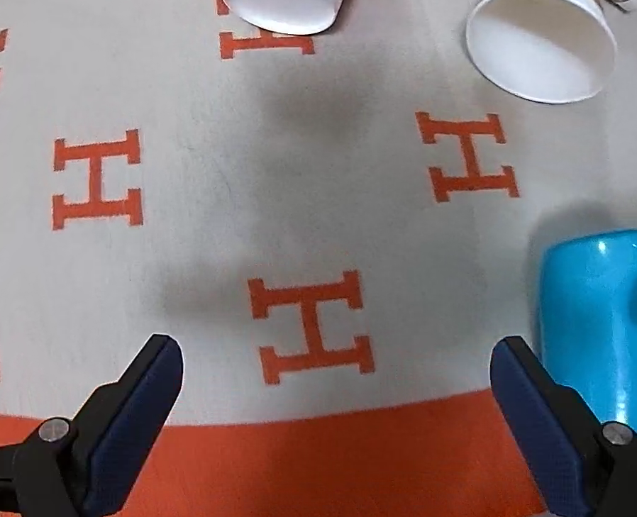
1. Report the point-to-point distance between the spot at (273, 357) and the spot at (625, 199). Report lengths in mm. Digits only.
212
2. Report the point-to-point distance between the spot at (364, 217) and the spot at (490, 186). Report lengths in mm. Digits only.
66
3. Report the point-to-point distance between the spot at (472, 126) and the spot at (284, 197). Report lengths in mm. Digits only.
101
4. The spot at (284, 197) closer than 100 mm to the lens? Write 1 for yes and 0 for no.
0
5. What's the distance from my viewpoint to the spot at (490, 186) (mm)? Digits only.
199
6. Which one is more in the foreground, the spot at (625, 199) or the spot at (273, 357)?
spot at (273, 357)
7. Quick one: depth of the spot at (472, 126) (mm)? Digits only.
202
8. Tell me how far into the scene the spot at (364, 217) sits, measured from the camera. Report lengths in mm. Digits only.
191
